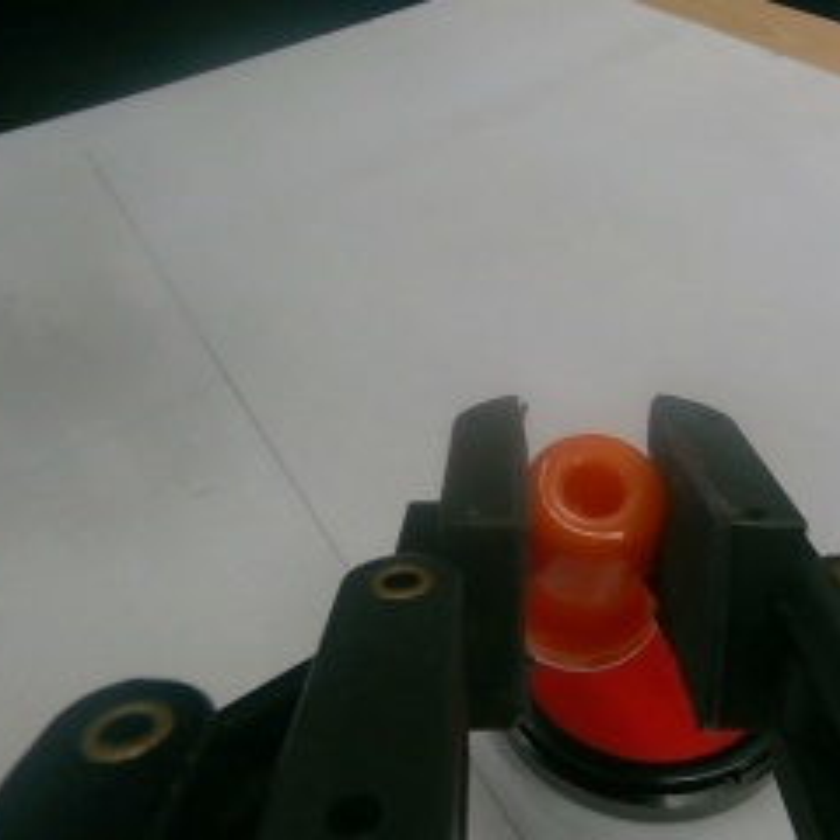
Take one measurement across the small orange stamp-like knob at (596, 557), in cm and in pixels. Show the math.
Actual size ≈ 3.0 cm
Opposite edges: (596, 435), (596, 666)
Apparent size = 666 - 435 = 231 px
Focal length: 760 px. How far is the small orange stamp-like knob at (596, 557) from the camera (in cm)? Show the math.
Distance = focal length · actual size / apparent size = 760 · 3.0 / 231 = 9.9 cm
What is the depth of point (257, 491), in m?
0.200
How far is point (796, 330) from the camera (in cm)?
22.6
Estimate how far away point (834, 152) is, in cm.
29.5
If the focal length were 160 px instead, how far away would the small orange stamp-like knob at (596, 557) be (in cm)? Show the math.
Distance = focal length · actual size / apparent size = 160 · 3.0 / 231 = 2.1 cm
